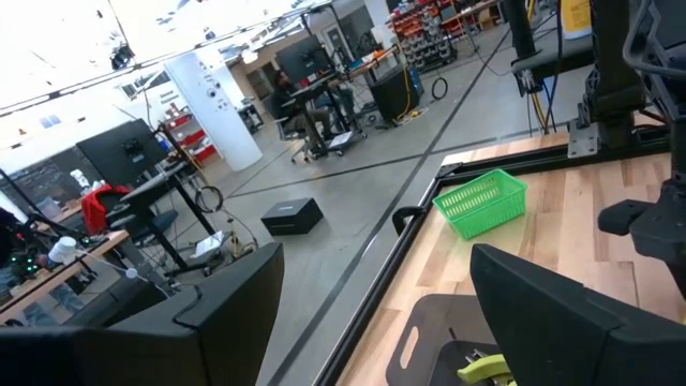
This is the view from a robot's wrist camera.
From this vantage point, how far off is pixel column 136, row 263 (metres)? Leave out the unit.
2.340
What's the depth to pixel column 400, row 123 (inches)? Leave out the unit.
167.4
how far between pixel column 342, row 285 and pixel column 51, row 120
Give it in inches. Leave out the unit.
159.9
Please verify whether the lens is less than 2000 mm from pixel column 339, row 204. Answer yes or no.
No.
